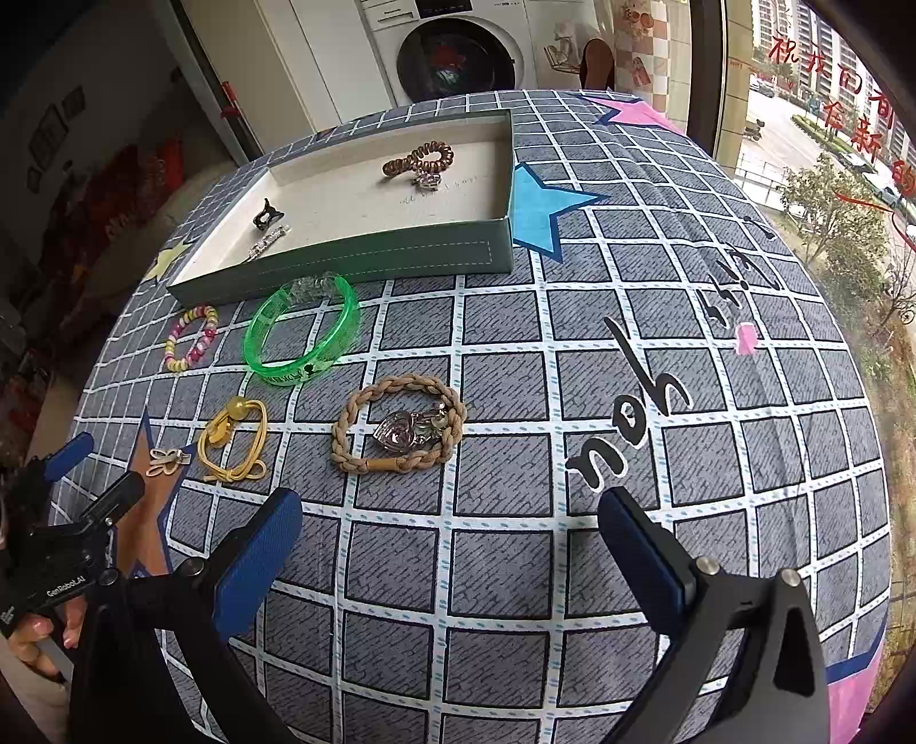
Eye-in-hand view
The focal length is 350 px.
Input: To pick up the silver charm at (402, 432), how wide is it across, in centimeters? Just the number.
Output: 1.7
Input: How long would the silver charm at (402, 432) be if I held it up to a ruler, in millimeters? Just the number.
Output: 33
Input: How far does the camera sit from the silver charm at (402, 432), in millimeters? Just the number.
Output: 148
